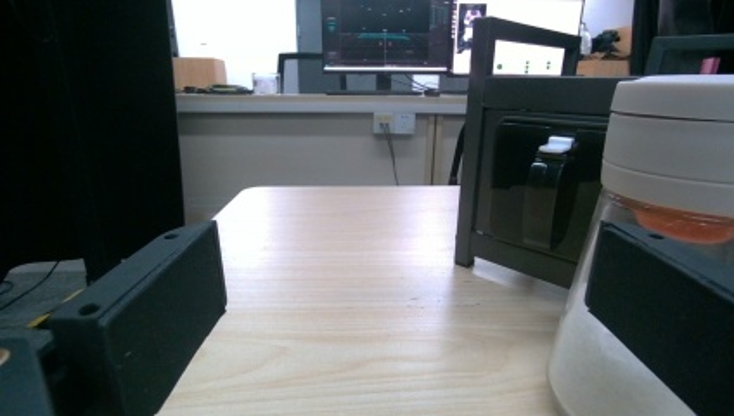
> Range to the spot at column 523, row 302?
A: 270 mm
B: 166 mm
A
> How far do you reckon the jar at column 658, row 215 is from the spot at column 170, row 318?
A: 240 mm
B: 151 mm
B
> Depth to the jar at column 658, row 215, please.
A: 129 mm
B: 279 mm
A
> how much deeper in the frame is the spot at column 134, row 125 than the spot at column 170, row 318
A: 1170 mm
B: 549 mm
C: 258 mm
A
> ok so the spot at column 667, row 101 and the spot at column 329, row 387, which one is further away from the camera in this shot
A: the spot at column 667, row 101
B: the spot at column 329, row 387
B
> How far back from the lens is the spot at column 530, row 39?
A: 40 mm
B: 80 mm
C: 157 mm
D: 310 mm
D
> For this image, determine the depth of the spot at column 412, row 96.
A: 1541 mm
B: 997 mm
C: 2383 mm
A
